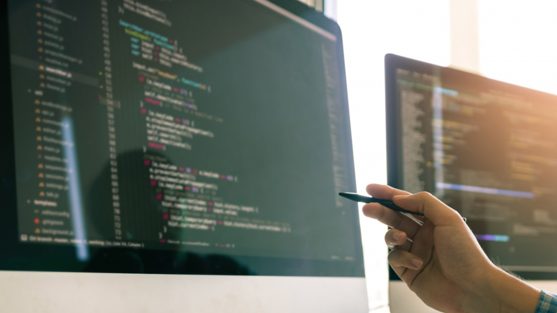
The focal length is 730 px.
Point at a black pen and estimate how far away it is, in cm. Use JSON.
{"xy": [380, 202], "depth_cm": 85.1}
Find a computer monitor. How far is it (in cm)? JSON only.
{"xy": [501, 174], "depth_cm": 122.7}
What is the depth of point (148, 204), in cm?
76.2
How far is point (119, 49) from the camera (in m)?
0.76
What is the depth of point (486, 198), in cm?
119.6
